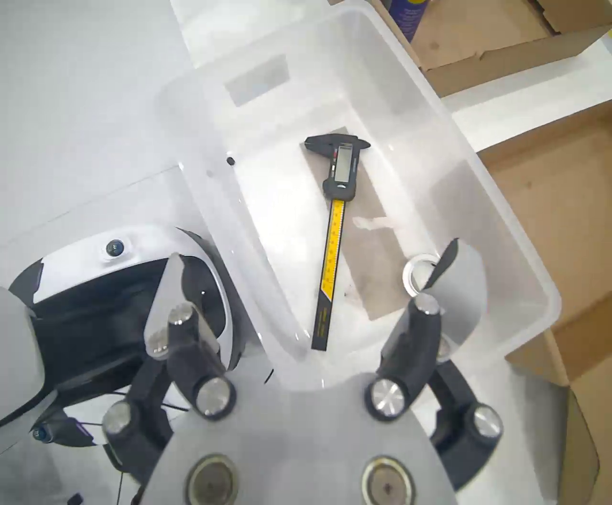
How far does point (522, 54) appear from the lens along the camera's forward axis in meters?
0.23

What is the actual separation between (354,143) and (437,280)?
0.21 metres

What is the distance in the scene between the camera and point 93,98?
3.525ft

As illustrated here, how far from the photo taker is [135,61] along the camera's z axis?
110.2cm

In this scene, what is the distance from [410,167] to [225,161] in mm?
211

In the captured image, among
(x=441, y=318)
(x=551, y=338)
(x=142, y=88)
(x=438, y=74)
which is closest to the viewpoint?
(x=441, y=318)

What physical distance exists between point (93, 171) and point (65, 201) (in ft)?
0.64

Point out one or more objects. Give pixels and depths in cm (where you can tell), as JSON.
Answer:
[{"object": "clear plastic bin", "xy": [420, 95]}, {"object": "metal ring", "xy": [408, 277]}, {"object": "caliper", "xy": [334, 225], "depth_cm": 24.4}]

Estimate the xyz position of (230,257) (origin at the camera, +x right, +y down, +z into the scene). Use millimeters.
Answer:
(-53, 10, 159)

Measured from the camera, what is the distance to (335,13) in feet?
0.59

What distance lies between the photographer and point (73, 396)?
55.5cm

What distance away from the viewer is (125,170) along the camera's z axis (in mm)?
1018

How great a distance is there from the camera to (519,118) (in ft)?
0.87

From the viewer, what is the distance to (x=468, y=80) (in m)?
0.25

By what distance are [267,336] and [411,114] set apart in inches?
8.65

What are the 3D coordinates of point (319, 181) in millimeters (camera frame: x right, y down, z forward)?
(15, -70, 260)

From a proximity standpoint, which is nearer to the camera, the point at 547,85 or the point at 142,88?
the point at 547,85
